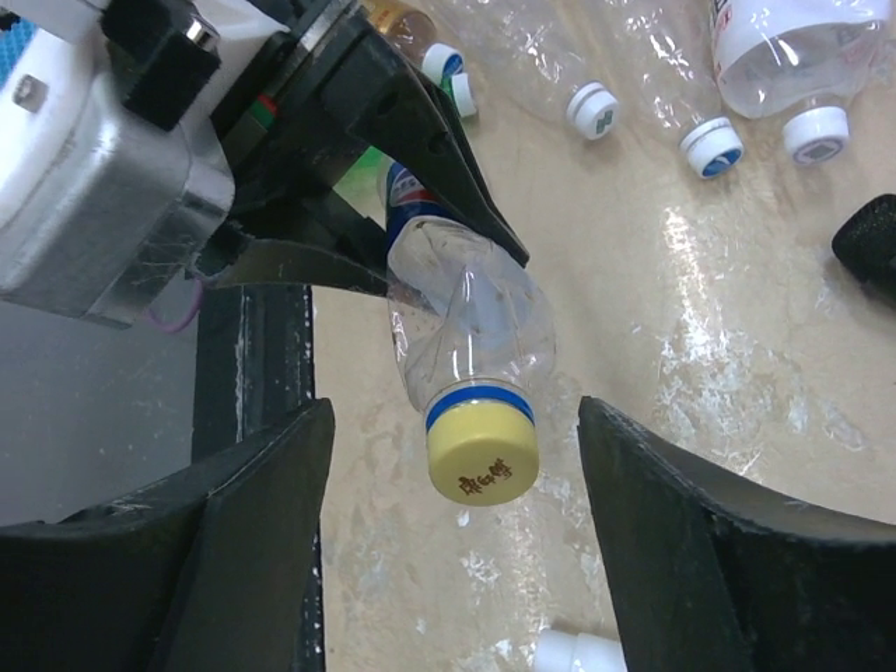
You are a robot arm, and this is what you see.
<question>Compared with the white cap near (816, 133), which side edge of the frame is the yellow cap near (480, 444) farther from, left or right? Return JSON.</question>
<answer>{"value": "right"}</answer>
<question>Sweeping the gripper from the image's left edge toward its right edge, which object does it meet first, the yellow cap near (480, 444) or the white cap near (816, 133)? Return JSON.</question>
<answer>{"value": "the yellow cap"}</answer>
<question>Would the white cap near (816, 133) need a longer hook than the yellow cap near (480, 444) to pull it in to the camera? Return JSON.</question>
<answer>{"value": "yes"}</answer>
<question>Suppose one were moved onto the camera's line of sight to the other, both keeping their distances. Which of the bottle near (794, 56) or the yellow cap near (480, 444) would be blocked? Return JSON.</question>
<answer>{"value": "the bottle"}</answer>
